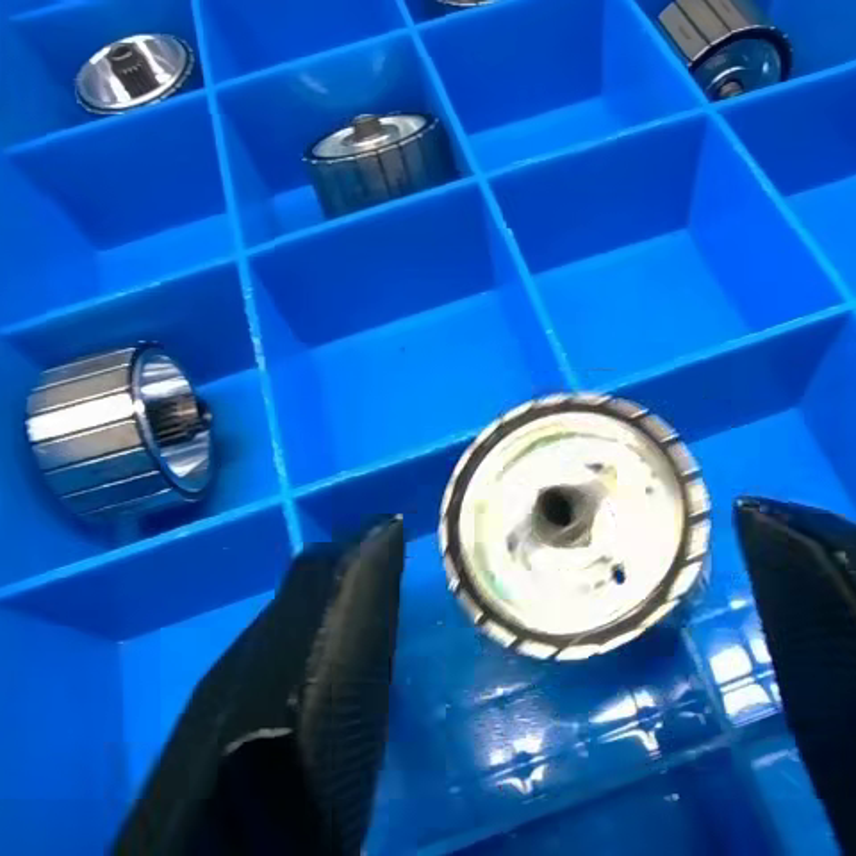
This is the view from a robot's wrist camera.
Operator: Is the metal roller seen at (576, 503)'s width under 0.075 m?
Robot: yes
